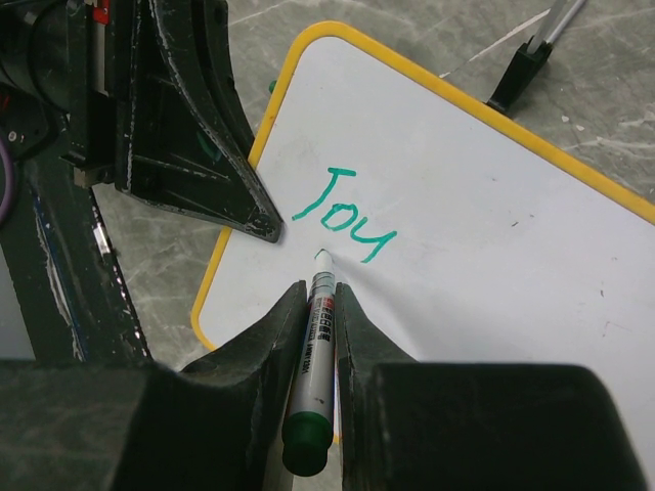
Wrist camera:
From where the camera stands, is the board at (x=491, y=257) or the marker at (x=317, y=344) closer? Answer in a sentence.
Of the board at (x=491, y=257) and the marker at (x=317, y=344), the one in front from the camera's view is the marker.
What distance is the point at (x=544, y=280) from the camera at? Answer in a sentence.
In camera coordinates, the point at (x=544, y=280) has a depth of 0.167 m.
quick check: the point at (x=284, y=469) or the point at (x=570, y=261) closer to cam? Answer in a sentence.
Of the point at (x=284, y=469) and the point at (x=570, y=261), nearest the camera position is the point at (x=284, y=469).
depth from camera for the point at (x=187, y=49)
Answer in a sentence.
The distance between the lens and the point at (x=187, y=49) is 0.177 m.
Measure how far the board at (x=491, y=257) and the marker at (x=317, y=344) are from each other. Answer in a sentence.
As the crow flies, the board at (x=491, y=257) to the marker at (x=317, y=344) is 0.098 m.
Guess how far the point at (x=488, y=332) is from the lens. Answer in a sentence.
As far as I can tell, the point at (x=488, y=332) is 0.182 m from the camera.
